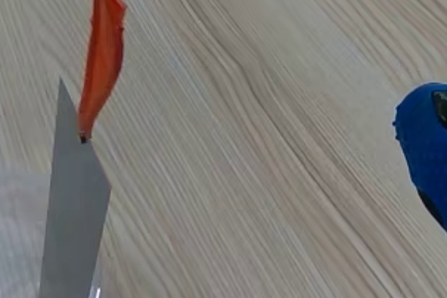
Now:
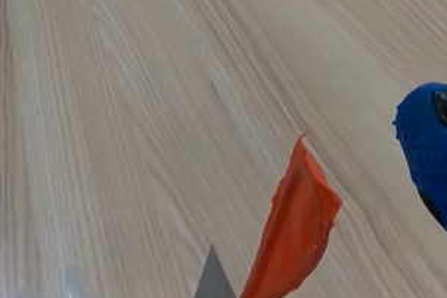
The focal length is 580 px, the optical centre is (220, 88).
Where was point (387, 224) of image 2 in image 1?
[261, 79]
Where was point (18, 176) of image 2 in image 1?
out of view
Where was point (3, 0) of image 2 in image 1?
out of view
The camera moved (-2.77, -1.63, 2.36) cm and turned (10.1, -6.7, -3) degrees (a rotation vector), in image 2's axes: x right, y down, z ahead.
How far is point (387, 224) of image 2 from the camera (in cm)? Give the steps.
Match in image 1: (261, 79)
Lens distortion: small
With the camera's turn undone = (261, 79) rotated by (-10.1, 6.7, 3) degrees = (329, 187)
Parallax in x = 329 − 387 = -58 px
Pixels from centre = 329 − 220 = 109 px
Depth = (focal length × move right − pixels from centre × move ahead) ÷ parallax = (580 × (-2.77) − 109 × 2.36) ÷ (-58) = (-1606.6 − 257.24) ÷ (-58) = -1863.84 ÷ (-58) = 32.1 cm
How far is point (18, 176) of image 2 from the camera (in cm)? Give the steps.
Match in image 1: out of view, so can't triangulate
Estimated depth ≈ 39.5 cm
